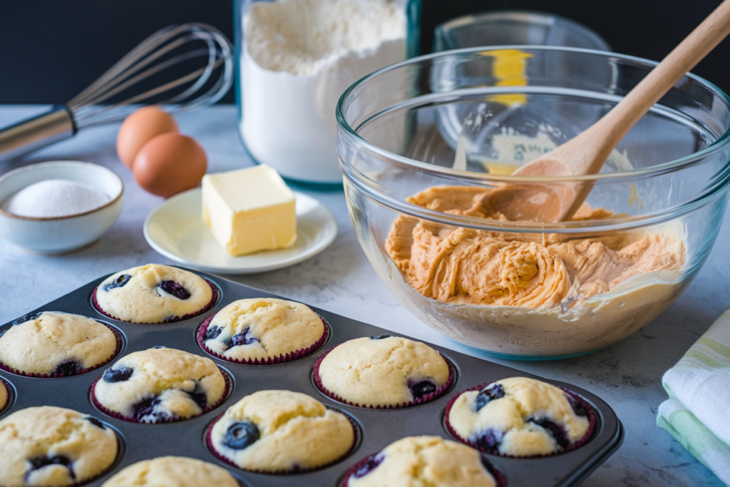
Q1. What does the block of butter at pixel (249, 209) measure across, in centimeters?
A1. 6.3 centimeters.

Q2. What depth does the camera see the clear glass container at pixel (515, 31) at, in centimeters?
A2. 85.0 centimeters.

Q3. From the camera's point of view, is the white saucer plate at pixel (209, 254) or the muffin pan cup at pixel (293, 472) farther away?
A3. The white saucer plate.

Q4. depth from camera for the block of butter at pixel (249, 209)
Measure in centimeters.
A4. 65.6 centimeters.

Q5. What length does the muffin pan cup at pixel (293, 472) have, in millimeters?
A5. 69 millimeters.

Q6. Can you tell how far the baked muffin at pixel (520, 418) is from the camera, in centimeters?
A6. 47.1 centimeters.

